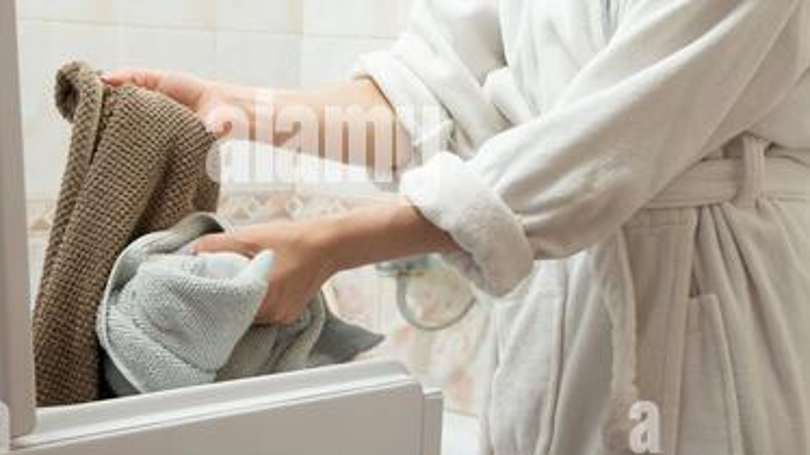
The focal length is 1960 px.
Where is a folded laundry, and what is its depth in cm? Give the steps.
Position in the image: (109, 215)
Edge pixels: (48, 406), (148, 94)
Size in the image = √((148 − 48)² + (406 − 94)²) = 328 px
True size ≈ 32.4 cm
Depth = focal length × true size / size in the image = 1960 × 32.4 / 328 = 193.6 cm
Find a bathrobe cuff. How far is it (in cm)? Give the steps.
Position in the image: (473, 222)
Edge pixels: (425, 165), (518, 284)
Size in the image = √((518 − 425)² + (284 − 165)²) = 151 px
True size ≈ 16.9 cm
Depth = focal length × true size / size in the image = 1960 × 16.9 / 151 = 219.4 cm
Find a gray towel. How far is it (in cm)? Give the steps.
Position in the image: (206, 317)
Edge pixels: (100, 304), (380, 341)
Size in the image = √((380 − 100)² + (341 − 304)²) = 282 px
True size ≈ 26.5 cm
Depth = focal length × true size / size in the image = 1960 × 26.5 / 282 = 184.2 cm
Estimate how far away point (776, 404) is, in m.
2.41
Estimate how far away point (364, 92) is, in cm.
261.8
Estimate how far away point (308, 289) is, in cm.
199.2
